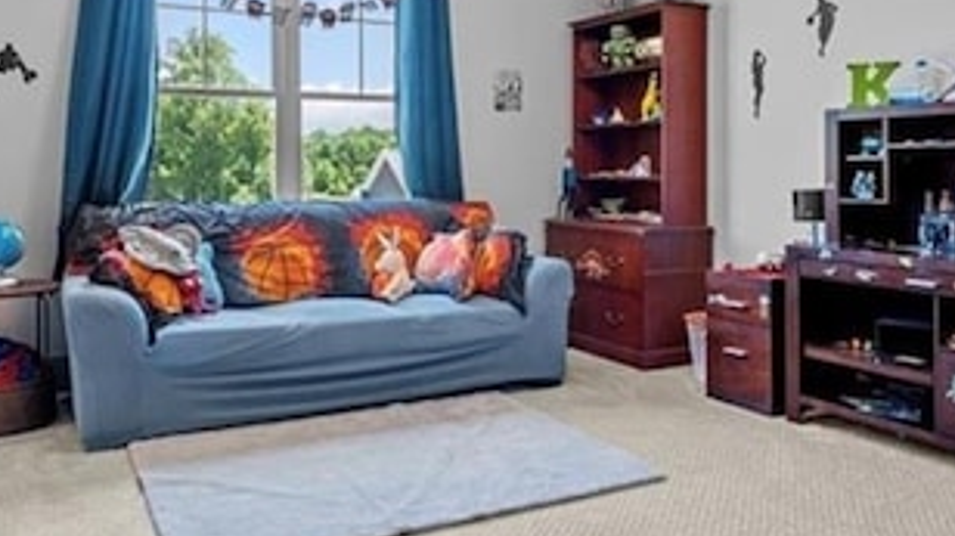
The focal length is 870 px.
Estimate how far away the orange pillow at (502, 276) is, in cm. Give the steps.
Edge pixels: (519, 232), (519, 313)
Physical size ≈ 38.0 cm
Size in the image = 313 − 232 = 81 px
Distance from the camera = focal length × physical size ÷ size in the image = 870 × 38.0 ÷ 81 = 408.1 cm
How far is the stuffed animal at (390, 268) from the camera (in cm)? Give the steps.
Edge pixels: (393, 235), (392, 302)
Physical size ≈ 31.9 cm
Size in the image = √((393 − 392)² + (302 − 235)²) = 67 px
Distance from the camera = focal length × physical size ÷ size in the image = 870 × 31.9 ÷ 67 = 414.2 cm
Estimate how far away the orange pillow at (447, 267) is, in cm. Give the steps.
Edge pixels: (463, 229), (463, 297)
Physical size ≈ 32.4 cm
Size in the image = 297 − 229 = 68 px
Distance from the camera = focal length × physical size ÷ size in the image = 870 × 32.4 ÷ 68 = 414.5 cm
